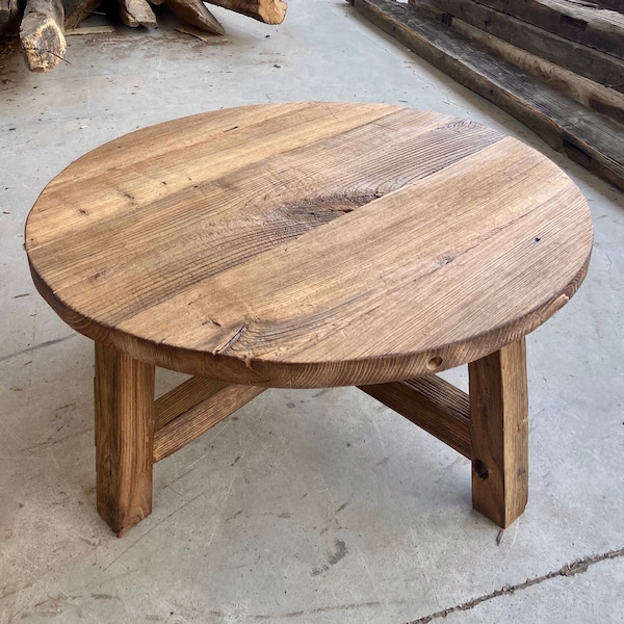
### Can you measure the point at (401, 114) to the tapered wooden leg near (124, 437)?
0.74 m

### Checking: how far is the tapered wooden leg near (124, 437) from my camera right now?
1.48 m

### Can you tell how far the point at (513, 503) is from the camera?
1.59 m

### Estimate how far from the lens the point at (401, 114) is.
1.78 m

